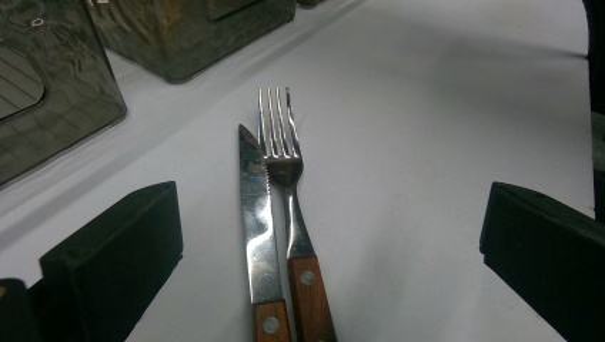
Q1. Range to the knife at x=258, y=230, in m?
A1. 0.145 meters.

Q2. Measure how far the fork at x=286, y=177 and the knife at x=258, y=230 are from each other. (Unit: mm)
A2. 36 millimeters.

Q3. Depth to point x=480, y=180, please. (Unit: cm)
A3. 18.9 centimeters.

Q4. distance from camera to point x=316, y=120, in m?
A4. 0.207 meters.

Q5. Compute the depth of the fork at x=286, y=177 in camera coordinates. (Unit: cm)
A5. 16.9 centimeters.

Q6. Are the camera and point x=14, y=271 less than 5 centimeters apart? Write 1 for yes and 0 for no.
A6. 0

